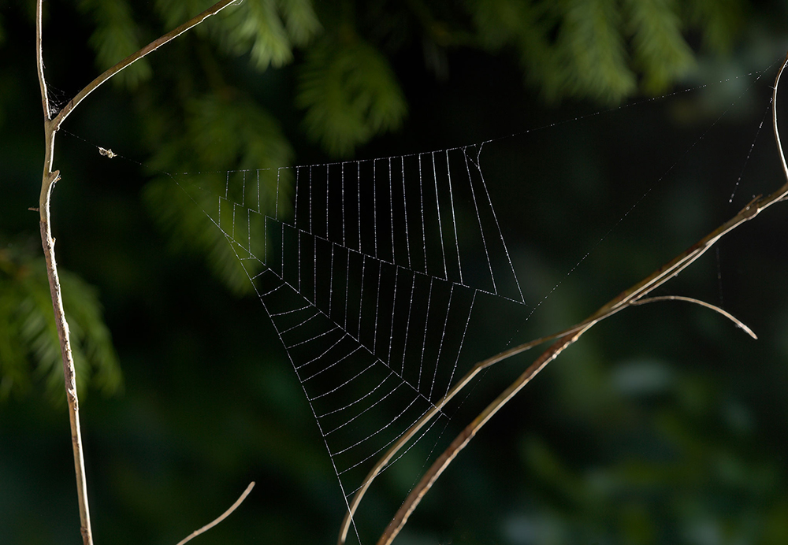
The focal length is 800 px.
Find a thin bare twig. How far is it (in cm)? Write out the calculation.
Location: (701, 303)
Opposite edges: (633, 302), (756, 335)
Apparent size = sqrt((756 - 633)**2 + (335 - 302)**2) = 127 px
Real size ~ 5.5 cm
Depth = focal length * real size / apparent size = 800 * 5.5 / 127 = 34.6 cm
